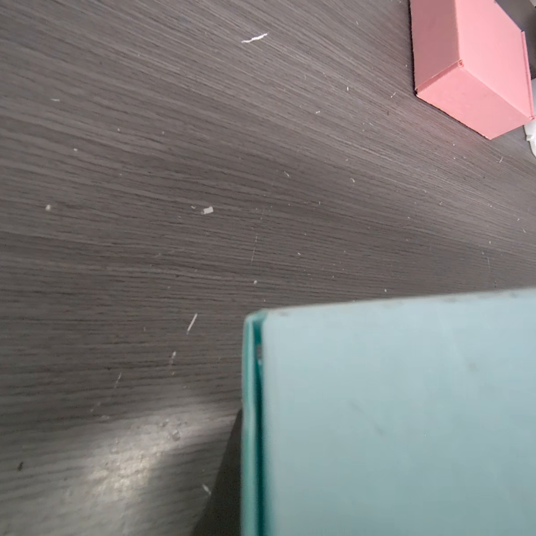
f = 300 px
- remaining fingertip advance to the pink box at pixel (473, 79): 9.4 inches
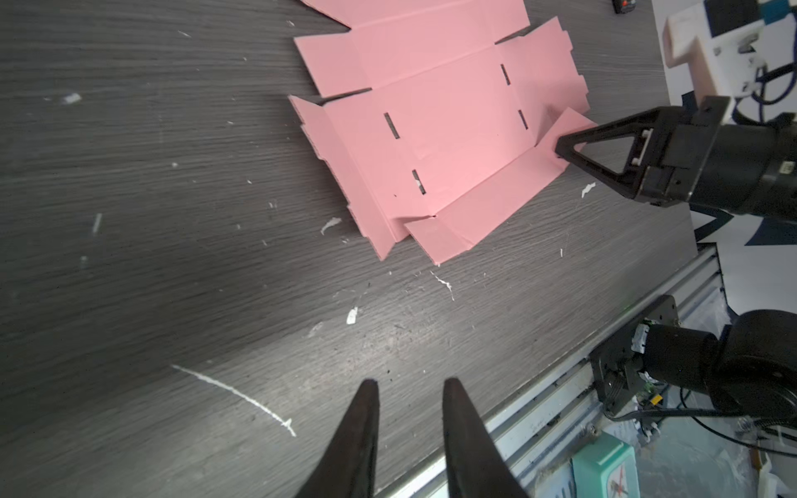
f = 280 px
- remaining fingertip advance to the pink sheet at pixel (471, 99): 8.5 inches
